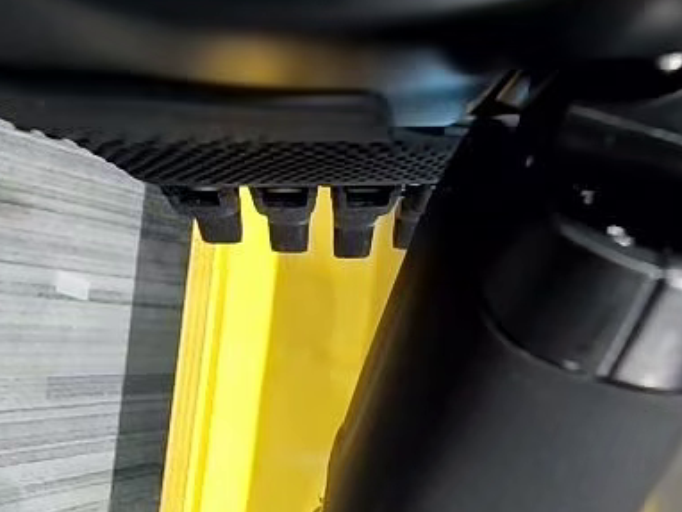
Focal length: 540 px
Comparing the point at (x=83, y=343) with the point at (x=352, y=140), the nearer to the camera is the point at (x=352, y=140).
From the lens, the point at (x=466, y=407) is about 6 cm away.
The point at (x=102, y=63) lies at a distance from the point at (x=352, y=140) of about 3 cm.
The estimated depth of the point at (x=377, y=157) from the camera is 9 cm.
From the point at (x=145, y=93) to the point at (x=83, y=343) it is 70 cm.
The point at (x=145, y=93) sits 6 cm from the camera.
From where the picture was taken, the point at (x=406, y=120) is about 7 cm away.
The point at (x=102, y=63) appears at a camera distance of 6 cm.
